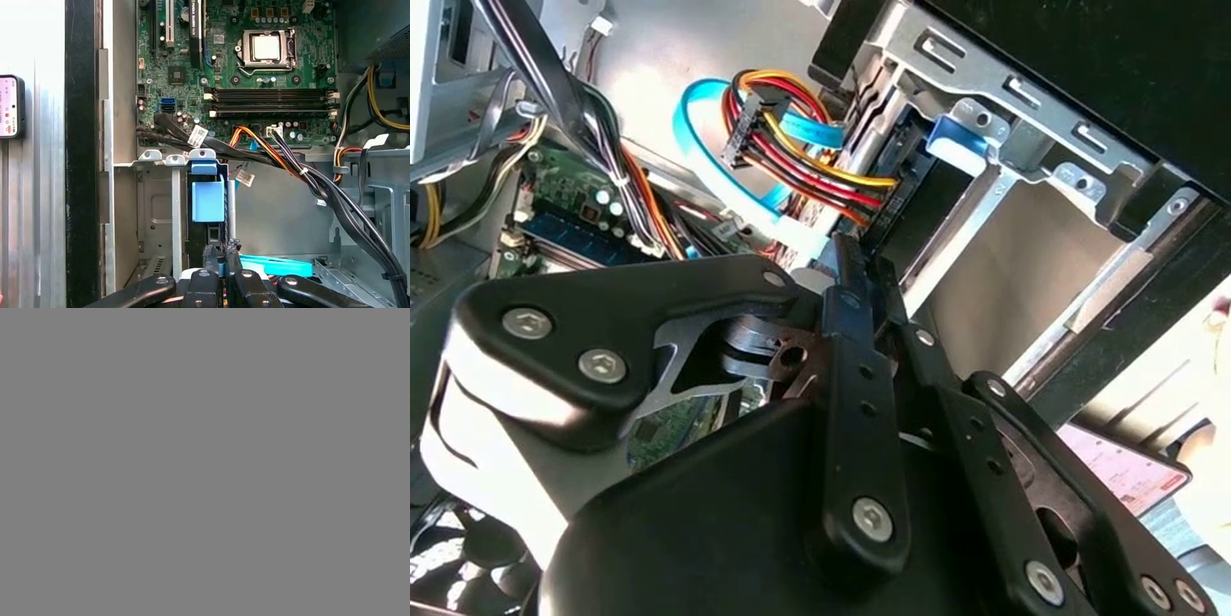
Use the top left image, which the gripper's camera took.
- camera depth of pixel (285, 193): 32.7 cm
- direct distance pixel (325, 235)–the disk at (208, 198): 23.5 cm
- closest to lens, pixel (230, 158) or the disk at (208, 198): the disk at (208, 198)
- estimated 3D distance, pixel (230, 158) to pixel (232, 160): 0.9 cm
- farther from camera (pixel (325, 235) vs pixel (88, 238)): pixel (325, 235)
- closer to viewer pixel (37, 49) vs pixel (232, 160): pixel (232, 160)
